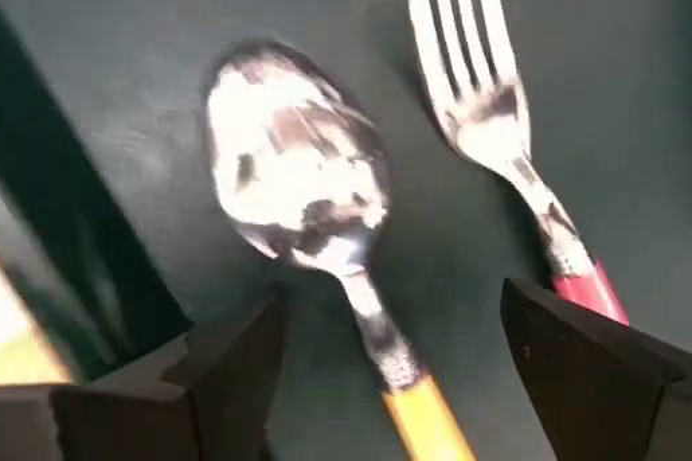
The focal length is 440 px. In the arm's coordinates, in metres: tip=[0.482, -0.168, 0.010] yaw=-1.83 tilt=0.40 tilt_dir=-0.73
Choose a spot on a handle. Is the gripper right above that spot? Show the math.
Handle: at (434, 441)
Where the gripper would land: (383, 293)
Error right in the image ≈ 0.014 m
Error up in the image ≈ -0.041 m
Image right, in the arm's axes = (cos(yaw), sin(yaw)) = (cos(-1.83), sin(-1.83)) = (-0.256, -0.967)
Image up, in the arm's axes = (-sin(yaw), cos(yaw)) = (0.967, -0.256)
Move = error right × image right + error up × image up = 0.014 × (-0.256, -0.967) + (-0.041) × (0.967, -0.256) = (-0.043, -0.003) m
Target = tip + move = (0.482, -0.168) + (-0.043, -0.003) = (0.439, -0.171) m
Distance to move = √((-0.043)² + (-0.003)²) = 0.043 m
Lined up (within 0.02 m)? 0.043 ≥ 0.02, so no
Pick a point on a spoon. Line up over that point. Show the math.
Spoon: at (293, 140)
Where the gripper would land: (383, 293)
Error right in the image ≈ -0.024 m
Error up in the image ≈ 0.040 m
Image right, in the arm's axes = (cos(yaw), sin(yaw)) = (cos(-1.83), sin(-1.83)) = (-0.256, -0.967)
Image up, in the arm's axes = (-sin(yaw), cos(yaw)) = (0.967, -0.256)
Move = error right × image right + error up × image up = -0.024 × (-0.256, -0.967) + 0.040 × (0.967, -0.256) = (0.045, 0.013) m
Target = tip + move = (0.482, -0.168) + (0.045, 0.013) = (0.527, -0.155) m
Distance to move = √(0.045² + 0.013²) = 0.047 m
Lined up to begin with (within 0.02 m)? 0.047 ≥ 0.02, so no
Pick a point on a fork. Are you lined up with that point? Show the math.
Fork: at (481, 104)
Where the gripper would land: (383, 293)
Error right in the image ≈ 0.028 m
Error up in the image ≈ 0.052 m
Image right, in the arm's axes = (cos(yaw), sin(yaw)) = (cos(-1.83), sin(-1.83)) = (-0.256, -0.967)
Image up, in the arm's axes = (-sin(yaw), cos(yaw)) = (0.967, -0.256)
Move = error right × image right + error up × image up = 0.028 × (-0.256, -0.967) + 0.052 × (0.967, -0.256) = (0.043, -0.040) m
Target = tip + move = (0.482, -0.168) + (0.043, -0.040) = (0.525, -0.208) m
Distance to move = √(0.043² + (-0.040)²) = 0.059 m
Lined up (within 0.02 m)? 0.059 ≥ 0.02, so no
